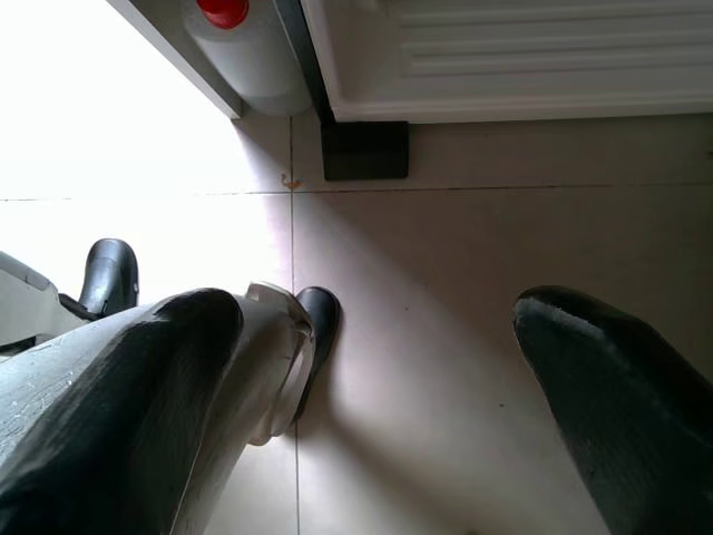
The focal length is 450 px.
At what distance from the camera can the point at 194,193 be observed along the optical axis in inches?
25.25

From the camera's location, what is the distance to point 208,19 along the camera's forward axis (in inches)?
15.78

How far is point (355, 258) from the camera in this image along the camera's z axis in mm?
628

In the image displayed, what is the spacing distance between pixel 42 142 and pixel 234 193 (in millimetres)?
295

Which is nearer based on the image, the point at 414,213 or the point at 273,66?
the point at 273,66

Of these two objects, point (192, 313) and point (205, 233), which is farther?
point (205, 233)

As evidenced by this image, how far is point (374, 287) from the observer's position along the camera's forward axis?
0.626 m

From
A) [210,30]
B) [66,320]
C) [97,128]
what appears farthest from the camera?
[97,128]

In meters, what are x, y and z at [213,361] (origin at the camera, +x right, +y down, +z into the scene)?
(-0.029, 0.020, 0.091)

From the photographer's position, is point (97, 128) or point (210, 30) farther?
point (97, 128)

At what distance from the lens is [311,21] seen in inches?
13.28

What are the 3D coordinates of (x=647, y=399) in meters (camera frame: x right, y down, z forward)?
(0.041, 0.019, 0.063)

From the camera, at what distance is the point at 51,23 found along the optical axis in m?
0.652

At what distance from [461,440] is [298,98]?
503mm

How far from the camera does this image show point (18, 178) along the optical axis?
65.9cm

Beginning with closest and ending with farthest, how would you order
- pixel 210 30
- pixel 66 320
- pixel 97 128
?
pixel 210 30
pixel 66 320
pixel 97 128

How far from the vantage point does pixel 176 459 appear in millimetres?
71

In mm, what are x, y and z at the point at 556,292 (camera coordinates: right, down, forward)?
(40, 6, 90)

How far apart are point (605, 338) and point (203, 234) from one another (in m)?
0.627

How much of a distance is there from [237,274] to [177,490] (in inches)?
22.95

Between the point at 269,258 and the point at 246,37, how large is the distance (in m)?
0.299

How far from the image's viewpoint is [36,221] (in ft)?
2.156
